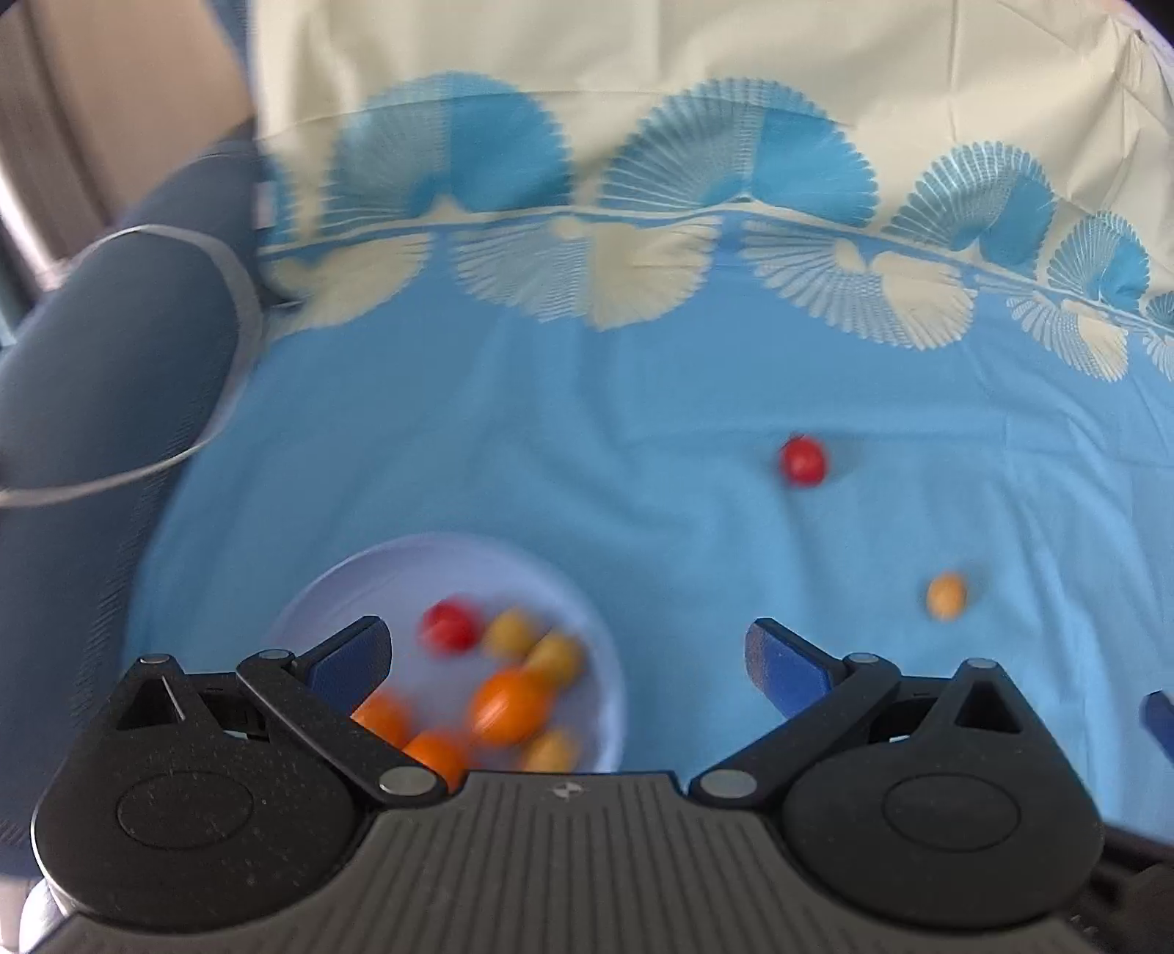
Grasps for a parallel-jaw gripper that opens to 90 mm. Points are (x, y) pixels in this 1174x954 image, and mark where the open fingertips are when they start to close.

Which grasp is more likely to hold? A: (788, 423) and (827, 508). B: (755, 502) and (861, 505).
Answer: A

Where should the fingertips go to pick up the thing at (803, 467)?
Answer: [[765, 447], [837, 484]]

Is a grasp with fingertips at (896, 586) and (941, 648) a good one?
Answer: No

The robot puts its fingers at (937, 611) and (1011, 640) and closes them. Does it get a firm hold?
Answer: No

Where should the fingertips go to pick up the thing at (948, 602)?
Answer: [[921, 568], [960, 633]]

